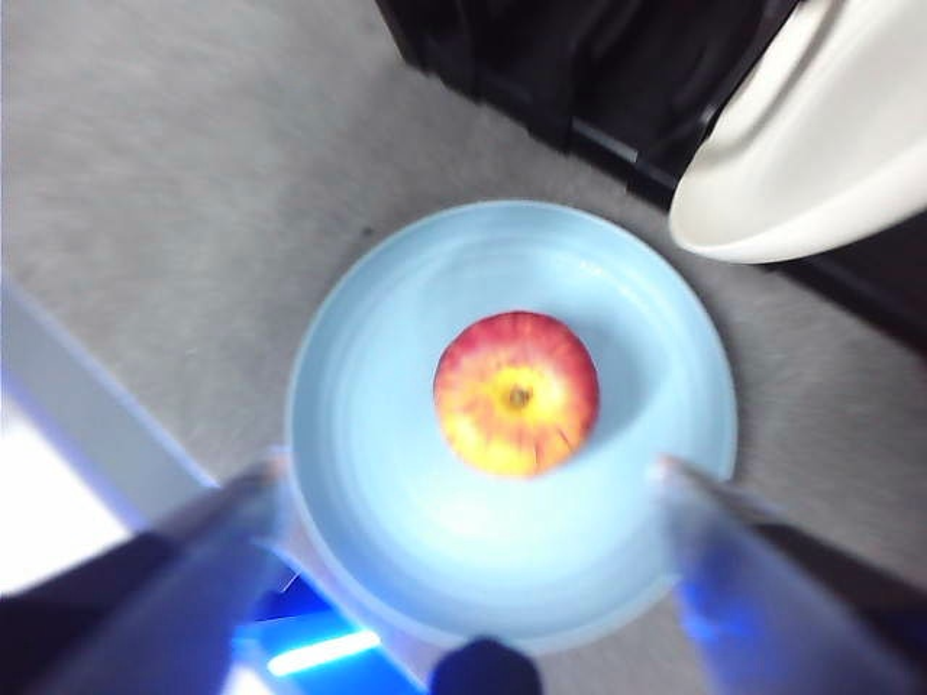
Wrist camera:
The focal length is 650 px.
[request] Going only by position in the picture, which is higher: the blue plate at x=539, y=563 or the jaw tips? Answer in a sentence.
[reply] In the picture, the jaw tips appear higher than the blue plate at x=539, y=563.
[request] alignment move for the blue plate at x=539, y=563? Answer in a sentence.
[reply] You'd go 29 mm right and 125 mm down.
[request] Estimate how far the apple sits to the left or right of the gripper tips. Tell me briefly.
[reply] About 16 mm right.
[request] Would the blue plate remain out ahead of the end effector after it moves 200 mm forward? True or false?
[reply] false
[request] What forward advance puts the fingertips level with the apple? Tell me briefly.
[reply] About 109 mm along the axis.
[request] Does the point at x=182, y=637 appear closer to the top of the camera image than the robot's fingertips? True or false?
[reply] False.
